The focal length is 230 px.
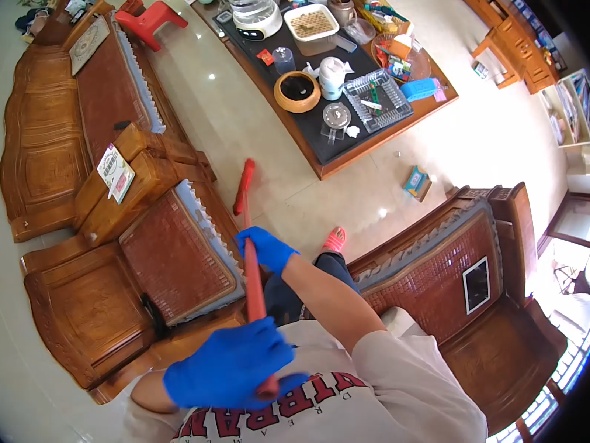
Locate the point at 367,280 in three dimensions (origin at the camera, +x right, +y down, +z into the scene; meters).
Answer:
(0.290, 0.230, 0.842)

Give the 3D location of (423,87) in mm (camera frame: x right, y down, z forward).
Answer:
(445, -433, 570)

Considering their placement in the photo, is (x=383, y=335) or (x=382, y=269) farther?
(x=382, y=269)

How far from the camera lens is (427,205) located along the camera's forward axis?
3.853 feet

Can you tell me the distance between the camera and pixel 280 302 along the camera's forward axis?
71.2 cm

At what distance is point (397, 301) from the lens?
0.816 meters

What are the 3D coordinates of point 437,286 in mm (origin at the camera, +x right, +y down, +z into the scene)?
(613, 274, 801)

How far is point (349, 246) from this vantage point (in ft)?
4.027

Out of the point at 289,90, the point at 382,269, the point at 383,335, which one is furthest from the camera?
the point at 382,269

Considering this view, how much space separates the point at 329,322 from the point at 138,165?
780 millimetres

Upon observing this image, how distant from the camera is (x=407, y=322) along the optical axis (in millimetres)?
765

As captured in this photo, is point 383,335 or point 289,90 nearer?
point 383,335

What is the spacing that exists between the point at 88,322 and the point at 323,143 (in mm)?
1199

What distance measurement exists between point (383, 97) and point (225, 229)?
0.920m

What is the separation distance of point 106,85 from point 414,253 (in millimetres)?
1829

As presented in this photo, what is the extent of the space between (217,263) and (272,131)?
0.757 metres

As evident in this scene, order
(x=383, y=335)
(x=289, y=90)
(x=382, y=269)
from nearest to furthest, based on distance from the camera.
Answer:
(x=383, y=335) < (x=289, y=90) < (x=382, y=269)

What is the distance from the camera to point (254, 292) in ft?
1.028

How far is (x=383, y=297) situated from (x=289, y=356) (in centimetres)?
73.9

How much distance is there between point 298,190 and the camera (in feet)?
4.039

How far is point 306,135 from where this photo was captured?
666 mm

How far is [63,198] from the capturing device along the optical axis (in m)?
0.680

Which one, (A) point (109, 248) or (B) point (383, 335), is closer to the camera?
(B) point (383, 335)
